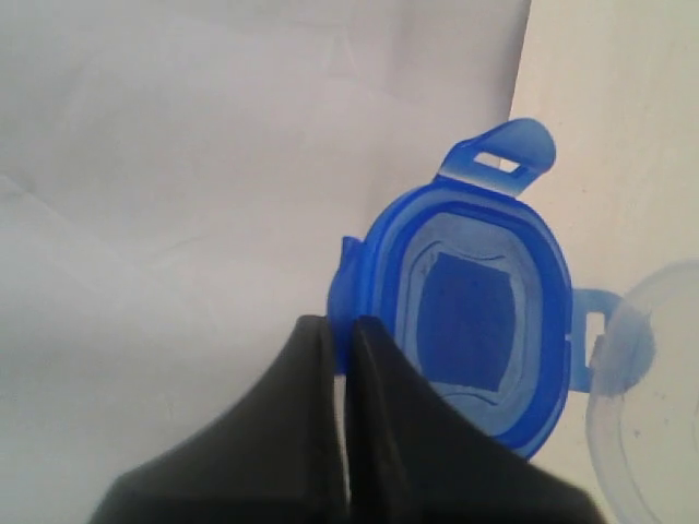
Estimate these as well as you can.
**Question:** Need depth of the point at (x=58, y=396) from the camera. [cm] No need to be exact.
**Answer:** Depth: 41 centimeters.

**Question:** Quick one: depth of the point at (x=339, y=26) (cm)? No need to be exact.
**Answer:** I'd say 46 centimeters.

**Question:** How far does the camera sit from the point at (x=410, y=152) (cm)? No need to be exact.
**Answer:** 49 centimeters, roughly.

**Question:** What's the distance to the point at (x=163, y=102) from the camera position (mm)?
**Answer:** I'd say 427 millimeters.

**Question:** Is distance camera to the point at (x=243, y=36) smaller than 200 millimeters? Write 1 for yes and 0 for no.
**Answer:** 0

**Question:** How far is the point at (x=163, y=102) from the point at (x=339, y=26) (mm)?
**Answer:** roughly 160 millimeters

